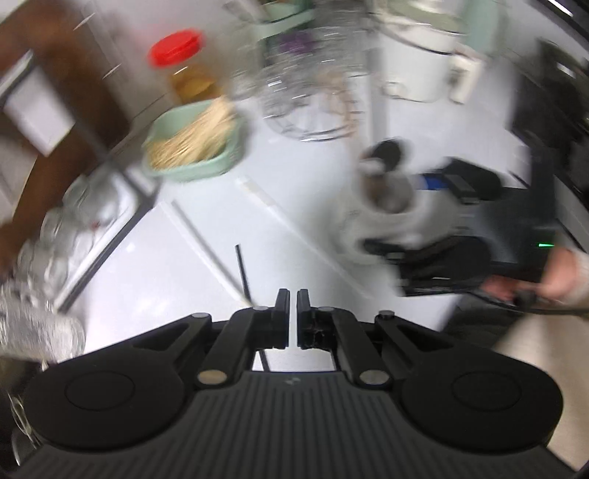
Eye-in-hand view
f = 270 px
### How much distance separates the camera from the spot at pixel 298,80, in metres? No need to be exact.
0.41 metres

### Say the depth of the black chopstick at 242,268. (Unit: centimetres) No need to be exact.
36 centimetres

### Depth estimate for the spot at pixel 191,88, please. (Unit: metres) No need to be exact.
0.39 metres

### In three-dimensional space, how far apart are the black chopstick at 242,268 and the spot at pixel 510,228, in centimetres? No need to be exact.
31 centimetres

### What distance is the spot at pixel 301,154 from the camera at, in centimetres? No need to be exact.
44 centimetres

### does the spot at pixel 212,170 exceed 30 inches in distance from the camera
nope

